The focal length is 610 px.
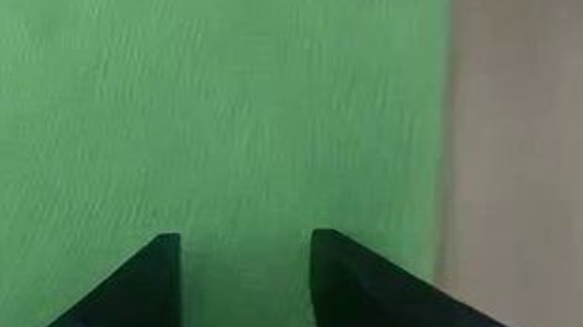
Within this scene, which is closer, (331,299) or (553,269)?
(331,299)

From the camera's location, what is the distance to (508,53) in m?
0.138

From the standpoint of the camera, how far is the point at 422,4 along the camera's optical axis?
5.47 inches

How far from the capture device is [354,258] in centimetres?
9.4

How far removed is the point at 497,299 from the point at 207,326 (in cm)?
5.6

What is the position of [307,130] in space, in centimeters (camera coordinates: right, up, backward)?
(0.3, 0.7, -13.2)

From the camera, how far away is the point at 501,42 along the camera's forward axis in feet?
0.454

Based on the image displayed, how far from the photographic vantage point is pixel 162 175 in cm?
12.8

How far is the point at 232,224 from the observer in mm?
127

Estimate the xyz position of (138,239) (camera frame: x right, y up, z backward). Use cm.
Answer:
(-3.2, -1.6, -12.5)

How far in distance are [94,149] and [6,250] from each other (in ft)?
0.095

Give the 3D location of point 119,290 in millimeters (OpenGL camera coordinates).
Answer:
(-23, -17, -78)

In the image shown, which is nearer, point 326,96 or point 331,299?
point 331,299

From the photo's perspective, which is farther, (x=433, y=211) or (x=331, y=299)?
(x=433, y=211)

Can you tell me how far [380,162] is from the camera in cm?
13.1

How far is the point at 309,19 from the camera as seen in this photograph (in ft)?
0.450

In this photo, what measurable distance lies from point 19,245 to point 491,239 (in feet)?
0.318

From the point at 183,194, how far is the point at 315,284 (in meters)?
0.038

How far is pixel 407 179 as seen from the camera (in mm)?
130

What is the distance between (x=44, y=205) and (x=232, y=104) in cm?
4.7
